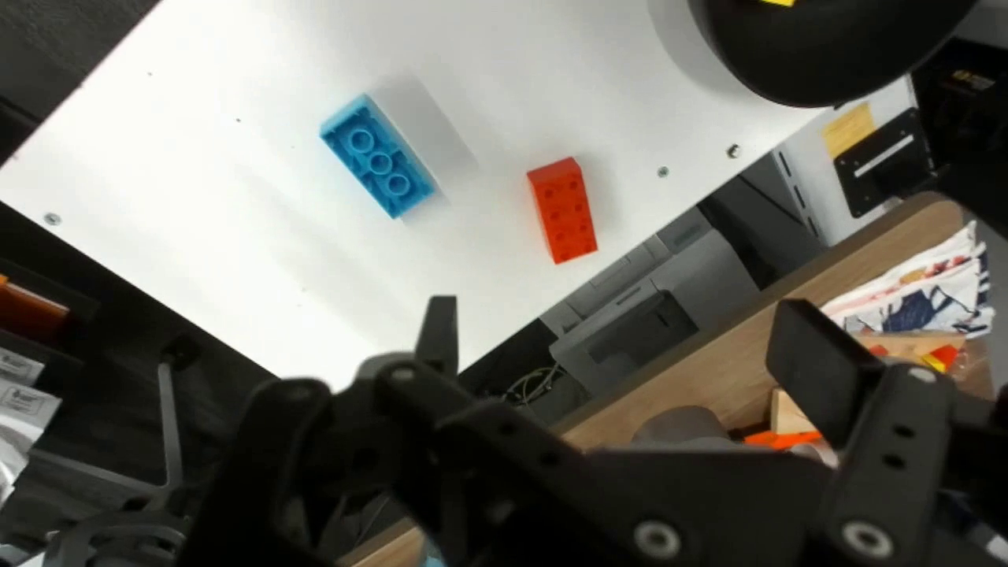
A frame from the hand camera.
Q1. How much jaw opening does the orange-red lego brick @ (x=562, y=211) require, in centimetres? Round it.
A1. 3

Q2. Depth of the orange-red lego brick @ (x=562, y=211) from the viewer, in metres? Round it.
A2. 0.37

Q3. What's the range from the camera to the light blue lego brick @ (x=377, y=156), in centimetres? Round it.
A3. 33

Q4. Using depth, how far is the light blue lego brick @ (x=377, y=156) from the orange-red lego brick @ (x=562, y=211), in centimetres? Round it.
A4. 12

